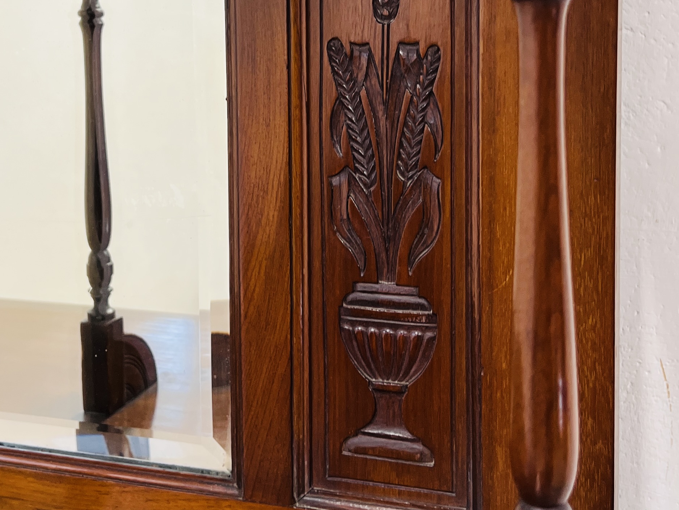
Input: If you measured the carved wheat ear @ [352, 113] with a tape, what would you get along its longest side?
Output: approx. 8.8 centimeters
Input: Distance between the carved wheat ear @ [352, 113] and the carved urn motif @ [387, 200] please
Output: approx. 5.1 centimeters
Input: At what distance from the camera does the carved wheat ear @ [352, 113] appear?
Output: approx. 75.4 centimeters
